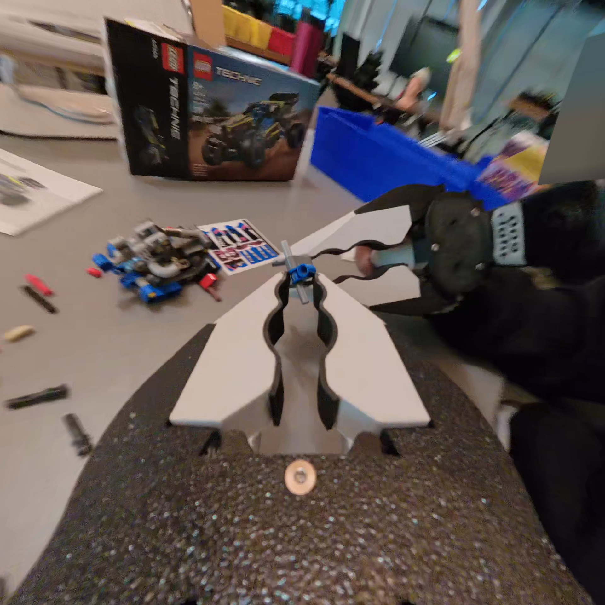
So which is further, the blue connector at (302, 271) or the table at (98, 343)? Reply in plain English. Depth comparison of the blue connector at (302, 271) and the table at (98, 343): the farther is the table.
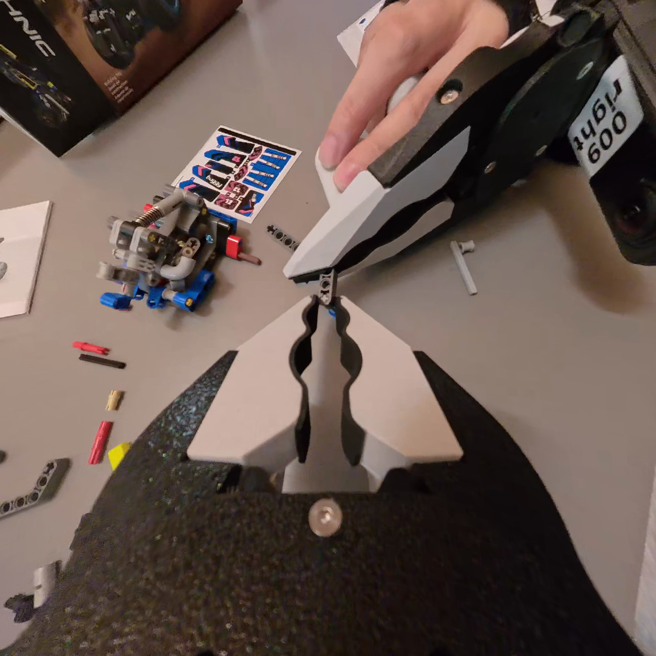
So which is further, the spot at pixel (17, 117) or the bench at (461, 372)? Reply in plain English. Depth comparison of the spot at pixel (17, 117) and the bench at (461, 372): the farther is the spot at pixel (17, 117).
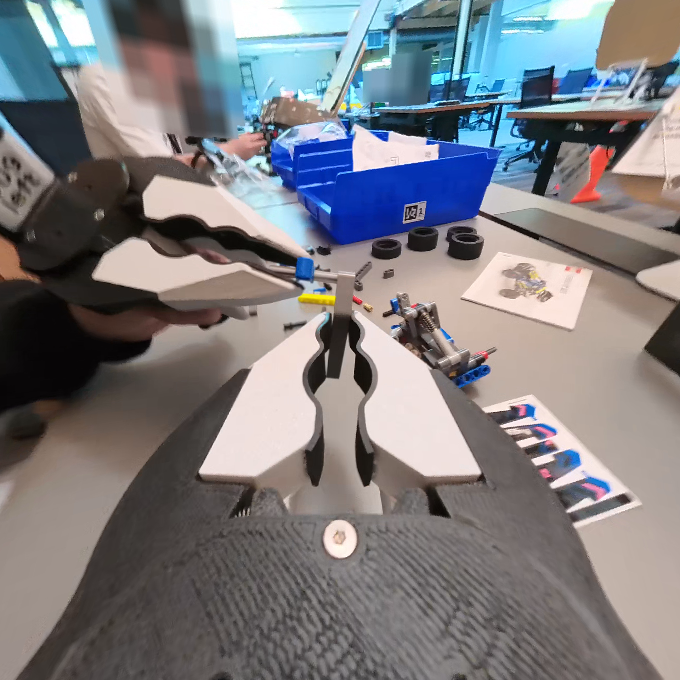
So which is further, the dark grey beam at (340, 320) or the spot at pixel (324, 244)? Reply in plain English. Depth comparison of the dark grey beam at (340, 320) and the spot at pixel (324, 244): the farther is the spot at pixel (324, 244).
